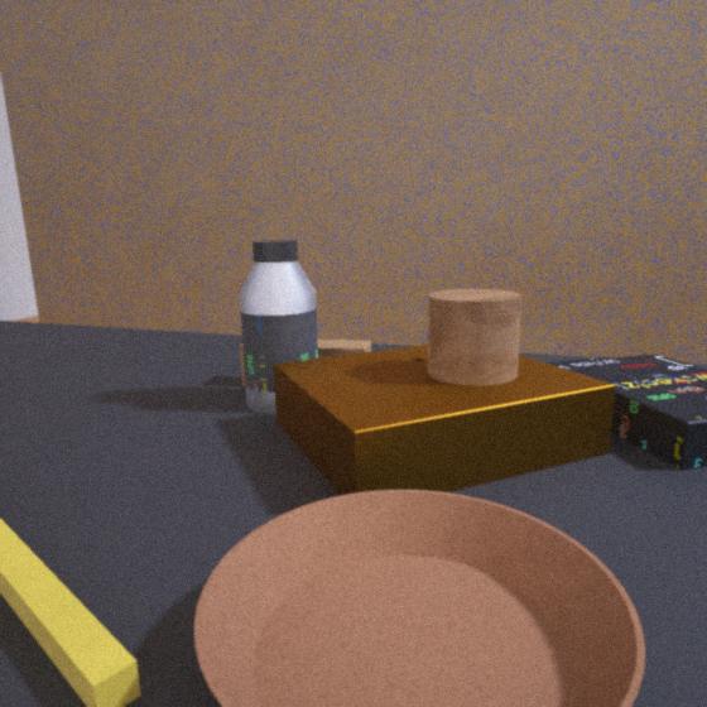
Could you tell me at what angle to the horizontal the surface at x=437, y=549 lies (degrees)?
57°

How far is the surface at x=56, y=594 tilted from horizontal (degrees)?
0°

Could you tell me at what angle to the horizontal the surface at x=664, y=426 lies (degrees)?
90°

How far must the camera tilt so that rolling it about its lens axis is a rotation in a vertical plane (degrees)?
14°

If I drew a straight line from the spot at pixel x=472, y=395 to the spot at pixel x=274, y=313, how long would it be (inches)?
6 inches

